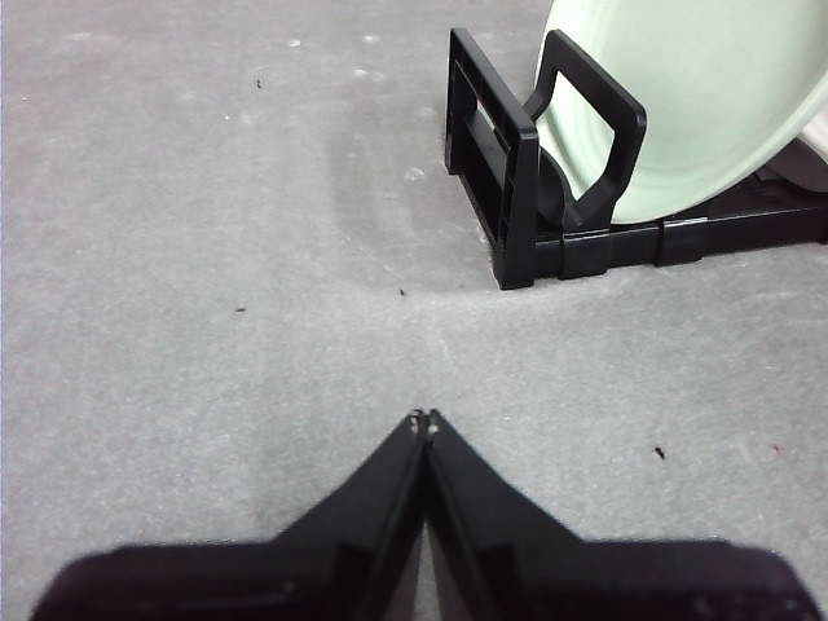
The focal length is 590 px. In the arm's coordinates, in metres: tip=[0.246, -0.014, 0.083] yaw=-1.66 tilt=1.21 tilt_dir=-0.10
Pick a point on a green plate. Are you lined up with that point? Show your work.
Green plate: pixel (699, 92)
Going straight down, the gripper lands at: (428, 610)
Offset right in the image ≈ 0.125 m
Offset up in the image ≈ 0.193 m
Image right, in the arm's axes = (cos(yaw), sin(yaw)) = (cos(-1.66), sin(-1.66)) = (-0.089, -0.996)
Image up, in the arm's axes = (-sin(yaw), cos(yaw)) = (0.996, -0.089)
Move = offset right × image right + offset up × image up = 0.125 × (-0.089, -0.996) + 0.193 × (0.996, -0.089) = (0.181, -0.142) m
Target = tip + move = (0.246, -0.014) + (0.181, -0.142) = (0.427, -0.156) m
Length of the move = √(0.181² + (-0.142)²) = 0.230 m
Lined up (within 0.02 m)? 0.230 ≥ 0.02, so no
